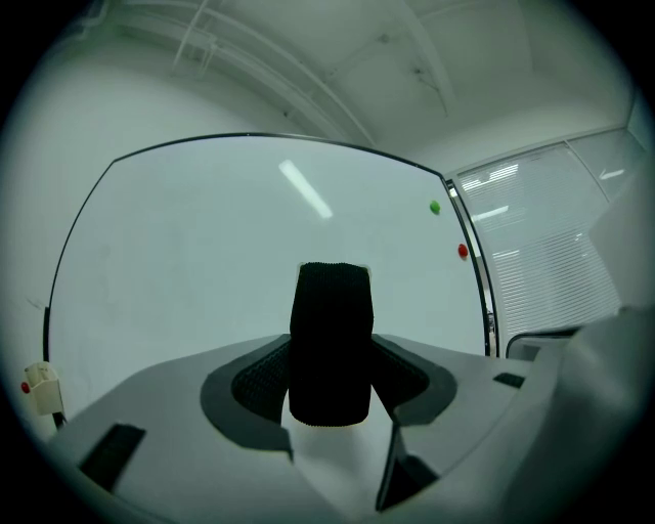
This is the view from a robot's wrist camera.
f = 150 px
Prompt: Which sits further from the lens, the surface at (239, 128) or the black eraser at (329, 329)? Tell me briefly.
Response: It's the surface at (239, 128).

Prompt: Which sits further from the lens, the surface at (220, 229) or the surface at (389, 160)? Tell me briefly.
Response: It's the surface at (389, 160).

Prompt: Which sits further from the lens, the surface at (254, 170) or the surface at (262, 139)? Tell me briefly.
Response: It's the surface at (262, 139).

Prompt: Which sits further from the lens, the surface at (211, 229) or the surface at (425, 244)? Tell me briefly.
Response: It's the surface at (425, 244).

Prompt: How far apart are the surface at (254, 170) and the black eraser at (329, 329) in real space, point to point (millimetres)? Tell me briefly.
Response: ~303 mm

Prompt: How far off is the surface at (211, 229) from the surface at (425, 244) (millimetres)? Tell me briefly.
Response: That's roughly 365 mm.

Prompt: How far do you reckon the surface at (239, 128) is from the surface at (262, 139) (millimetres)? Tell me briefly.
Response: It's about 1323 mm.

